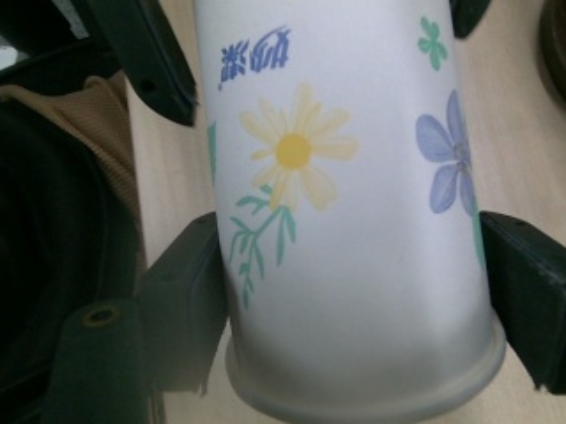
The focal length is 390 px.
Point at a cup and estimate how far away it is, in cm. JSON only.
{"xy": [367, 336], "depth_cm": 5.6}
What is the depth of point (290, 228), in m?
0.06
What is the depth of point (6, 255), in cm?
20.3
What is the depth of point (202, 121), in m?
0.17
